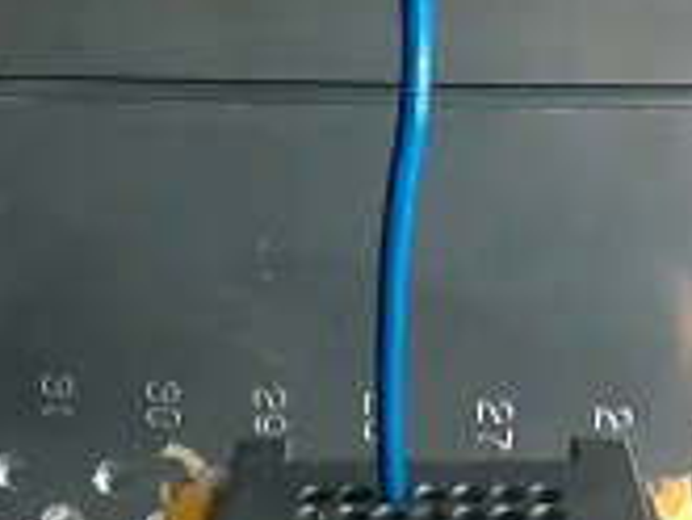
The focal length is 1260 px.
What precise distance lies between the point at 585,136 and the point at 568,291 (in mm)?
25

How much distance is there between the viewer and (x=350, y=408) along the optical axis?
0.22 metres

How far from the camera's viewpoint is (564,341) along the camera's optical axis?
208mm

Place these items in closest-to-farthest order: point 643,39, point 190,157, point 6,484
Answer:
point 643,39 → point 190,157 → point 6,484

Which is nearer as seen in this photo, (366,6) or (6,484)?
(366,6)

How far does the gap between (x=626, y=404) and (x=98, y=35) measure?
0.354 ft

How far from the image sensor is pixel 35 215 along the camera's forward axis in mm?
226

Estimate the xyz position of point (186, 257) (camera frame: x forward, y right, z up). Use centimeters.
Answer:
(22.1, -2.8, 0.0)

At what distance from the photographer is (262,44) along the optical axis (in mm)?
211

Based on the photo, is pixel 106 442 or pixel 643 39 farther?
pixel 106 442

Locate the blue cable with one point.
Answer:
(413, 190)

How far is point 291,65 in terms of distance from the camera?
21.0cm

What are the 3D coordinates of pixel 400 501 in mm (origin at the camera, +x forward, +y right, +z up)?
(121, 5, -23)

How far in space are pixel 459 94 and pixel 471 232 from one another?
2.2 centimetres

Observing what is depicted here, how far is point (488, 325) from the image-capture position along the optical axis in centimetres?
21.0

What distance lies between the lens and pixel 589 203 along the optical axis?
0.666 feet

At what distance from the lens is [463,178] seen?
0.21 m
